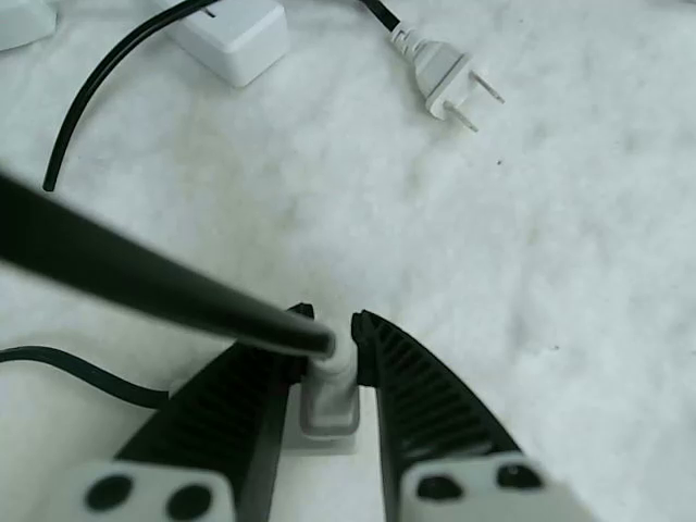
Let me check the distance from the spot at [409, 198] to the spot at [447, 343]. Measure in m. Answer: That's roughly 0.054 m.
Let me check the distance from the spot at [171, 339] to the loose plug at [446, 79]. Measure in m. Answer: That's roughly 0.139 m.
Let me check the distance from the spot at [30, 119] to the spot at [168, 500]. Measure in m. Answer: That's roughly 0.198 m.
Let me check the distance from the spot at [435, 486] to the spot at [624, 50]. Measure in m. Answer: That's roughly 0.193 m.
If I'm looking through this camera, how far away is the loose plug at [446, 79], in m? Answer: Estimated at 0.187 m.
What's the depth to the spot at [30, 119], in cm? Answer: Close to 21.0 cm.
